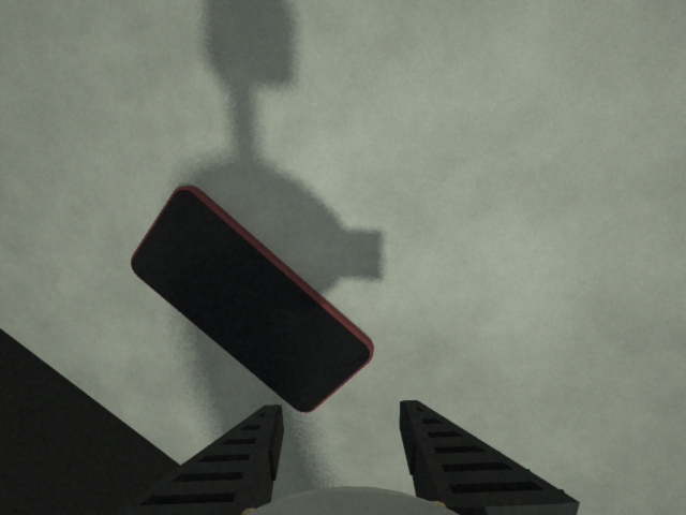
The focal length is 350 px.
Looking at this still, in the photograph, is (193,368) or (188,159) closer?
(188,159)

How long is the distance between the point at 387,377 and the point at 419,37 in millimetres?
197

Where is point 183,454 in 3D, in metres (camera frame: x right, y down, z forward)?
(-0.131, 0.161, 0.291)

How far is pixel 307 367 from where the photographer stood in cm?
23.4

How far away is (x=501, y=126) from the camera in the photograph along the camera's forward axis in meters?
0.179

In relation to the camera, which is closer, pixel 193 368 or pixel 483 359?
pixel 483 359

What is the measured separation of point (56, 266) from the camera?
0.256 metres

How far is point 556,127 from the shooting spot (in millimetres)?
175

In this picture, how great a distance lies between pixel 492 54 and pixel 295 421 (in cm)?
25.8

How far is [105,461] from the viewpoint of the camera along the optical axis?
0.559 m

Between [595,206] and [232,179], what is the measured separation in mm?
200

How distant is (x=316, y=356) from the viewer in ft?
0.755

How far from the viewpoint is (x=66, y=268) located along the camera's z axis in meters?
0.255

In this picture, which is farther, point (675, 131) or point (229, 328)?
point (229, 328)

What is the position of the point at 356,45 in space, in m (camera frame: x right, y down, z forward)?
(0.007, -0.107, 0.180)

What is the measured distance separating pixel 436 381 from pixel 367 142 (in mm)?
155

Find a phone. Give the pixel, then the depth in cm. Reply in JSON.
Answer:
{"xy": [249, 300], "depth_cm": 22.6}

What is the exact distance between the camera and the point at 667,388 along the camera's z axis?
0.204 m
